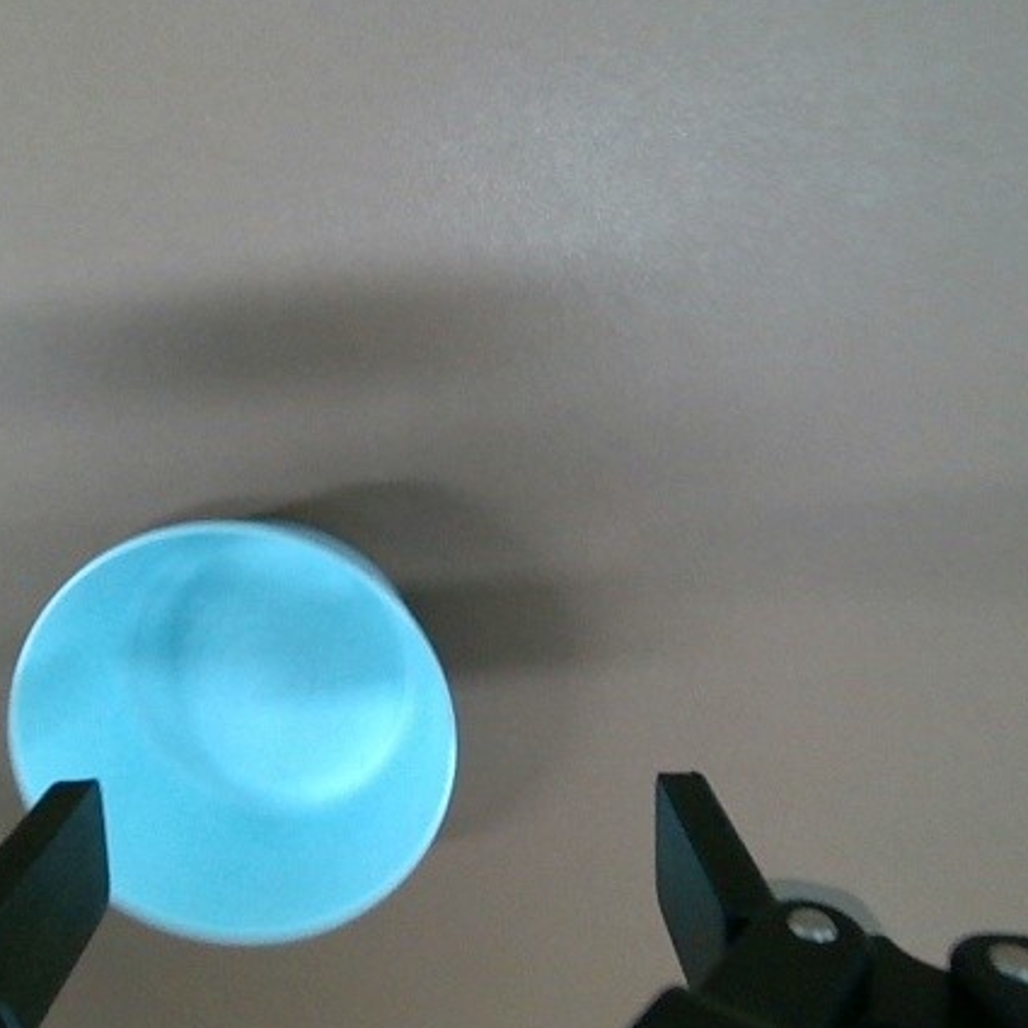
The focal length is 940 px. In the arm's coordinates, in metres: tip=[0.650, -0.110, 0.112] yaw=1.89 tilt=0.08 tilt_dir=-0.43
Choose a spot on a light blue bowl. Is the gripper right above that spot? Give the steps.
Light blue bowl: at (247, 688)
Where the gripper would land: (427, 580)
Gap right in the image ≈ -0.057 m
Gap up in the image ≈ -0.035 m
Image right, in the arm's axes = (cos(yaw), sin(yaw)) = (cos(1.89), sin(1.89)) = (-0.314, 0.949)
Image up, in the arm's axes = (-sin(yaw), cos(yaw)) = (-0.949, -0.314)
Move = gap right × image right + gap up × image up = -0.057 × (-0.314, 0.949) + (-0.035) × (-0.949, -0.314) = (0.051, -0.043) m
New position = tip + move = (0.650, -0.110) + (0.051, -0.043) = (0.701, -0.153) m
Distance to move = √(0.051² + (-0.043)²) = 0.067 m
Lined up (within 0.02 m)? 0.067 ≥ 0.02, so no
